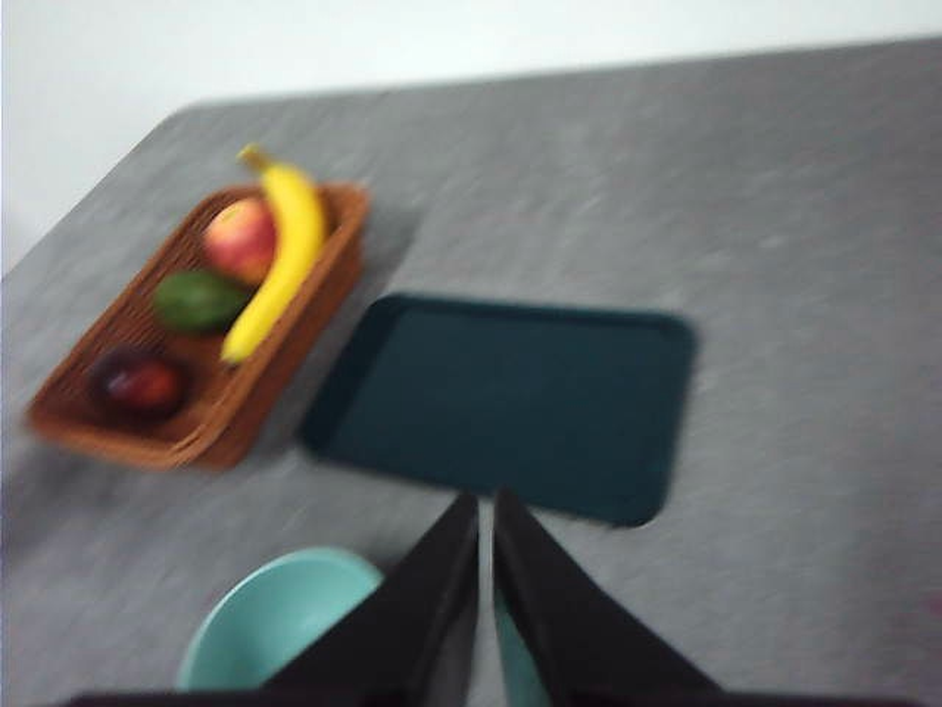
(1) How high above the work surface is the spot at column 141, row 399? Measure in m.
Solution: 0.05 meters
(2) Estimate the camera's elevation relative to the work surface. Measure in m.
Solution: 0.37 meters
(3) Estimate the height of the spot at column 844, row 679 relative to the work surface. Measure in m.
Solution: 0.00 meters
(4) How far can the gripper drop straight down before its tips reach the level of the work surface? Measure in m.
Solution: 0.26 meters
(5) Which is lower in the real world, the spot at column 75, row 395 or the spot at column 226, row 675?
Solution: the spot at column 226, row 675
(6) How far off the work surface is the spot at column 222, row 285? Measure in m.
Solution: 0.05 meters
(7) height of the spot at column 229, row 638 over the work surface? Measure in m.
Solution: 0.03 meters
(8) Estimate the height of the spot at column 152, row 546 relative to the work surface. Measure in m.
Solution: 0.00 meters
